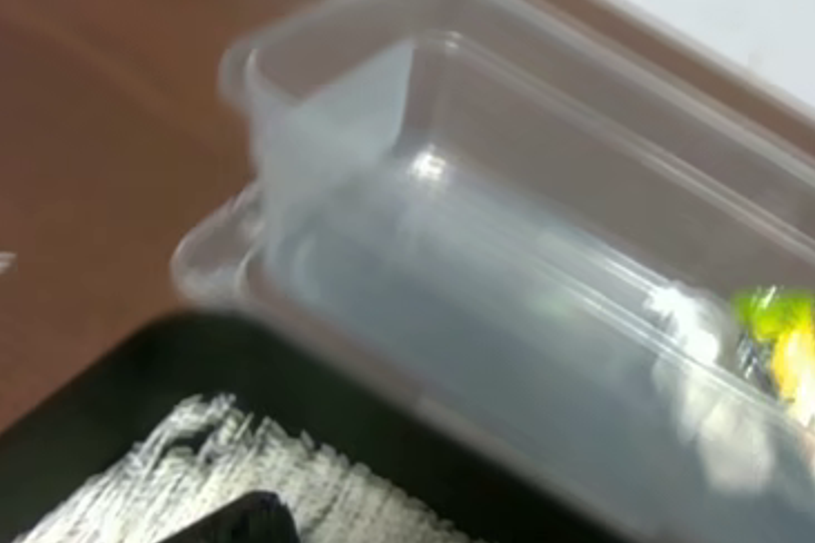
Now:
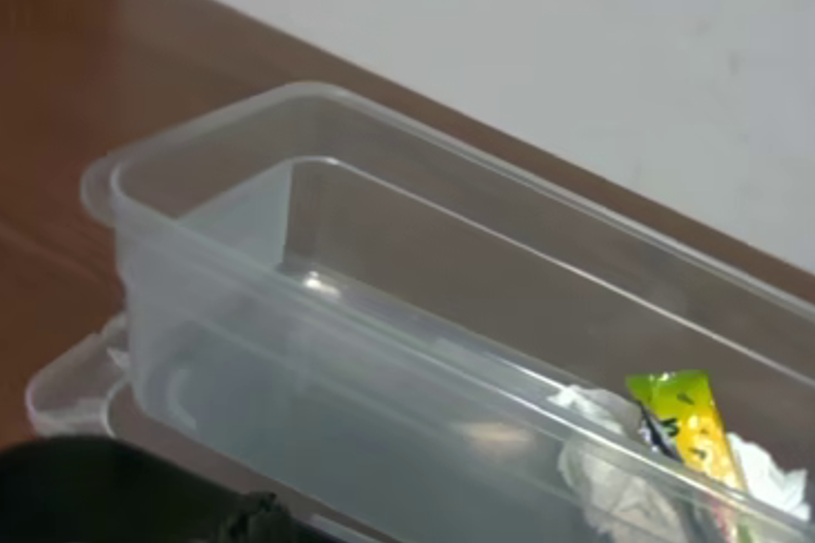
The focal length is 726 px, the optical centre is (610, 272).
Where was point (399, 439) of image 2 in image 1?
[502, 333]
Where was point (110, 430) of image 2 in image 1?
[244, 297]
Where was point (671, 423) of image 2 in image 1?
[768, 346]
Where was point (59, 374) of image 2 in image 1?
[200, 241]
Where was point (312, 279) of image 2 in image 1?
[428, 156]
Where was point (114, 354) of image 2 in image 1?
[247, 226]
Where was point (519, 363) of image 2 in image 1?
[622, 260]
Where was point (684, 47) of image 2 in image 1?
out of view
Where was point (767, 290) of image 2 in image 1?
out of view
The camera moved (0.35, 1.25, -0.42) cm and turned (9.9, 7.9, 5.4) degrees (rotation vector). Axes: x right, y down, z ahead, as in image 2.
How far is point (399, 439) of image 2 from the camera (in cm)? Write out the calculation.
In image 1: (502, 333)
Lens distortion: small
Corrected for the turn = (502, 333) rotated by (-9.9, -7.9, -5.4) degrees = (404, 482)
Shift in y = 482 - 439 = 43 px
Pixels from centre = 482 - 272 = 210 px
Depth = (focal length * move down - pixels from centre * move ahead) / shift = (726 * 1.25 - 210 * (-0.42)) / 43 = (907.5 - (-88.2)) / 43 = 995.7 / 43 = 23.2 cm
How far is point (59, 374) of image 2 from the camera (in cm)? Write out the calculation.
In image 1: (200, 241)
Lens distortion: too large to triangulate
Estimated depth ≈ 26.6 cm
